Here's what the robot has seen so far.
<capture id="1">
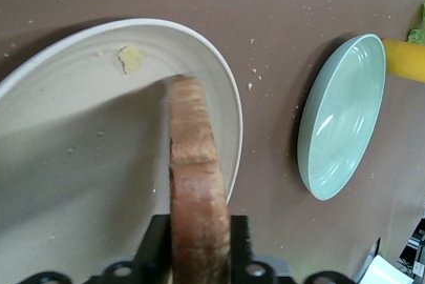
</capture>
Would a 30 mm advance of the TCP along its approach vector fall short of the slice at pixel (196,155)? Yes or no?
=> No
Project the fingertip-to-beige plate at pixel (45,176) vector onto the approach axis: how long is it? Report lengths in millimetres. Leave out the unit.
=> 37
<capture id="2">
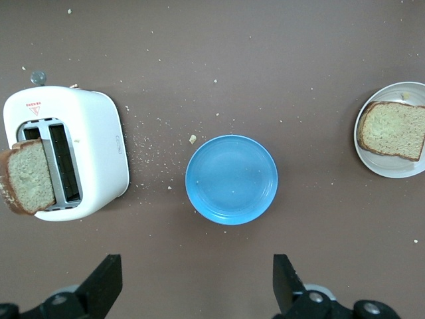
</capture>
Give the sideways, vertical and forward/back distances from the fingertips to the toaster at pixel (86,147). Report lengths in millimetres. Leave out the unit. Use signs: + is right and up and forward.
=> (-196, 65, 253)
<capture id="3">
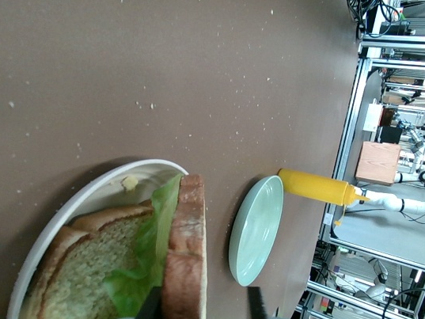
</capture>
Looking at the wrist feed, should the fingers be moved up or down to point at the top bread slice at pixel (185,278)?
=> up
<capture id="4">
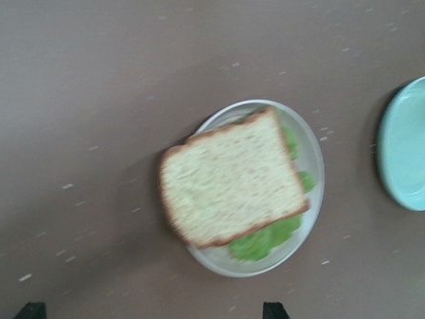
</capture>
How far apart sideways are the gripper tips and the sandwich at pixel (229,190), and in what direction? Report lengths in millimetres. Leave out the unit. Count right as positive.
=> 59
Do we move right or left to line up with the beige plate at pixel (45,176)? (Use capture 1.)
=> left
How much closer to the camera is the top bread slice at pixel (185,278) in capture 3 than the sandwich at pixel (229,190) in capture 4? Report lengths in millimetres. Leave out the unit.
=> 223
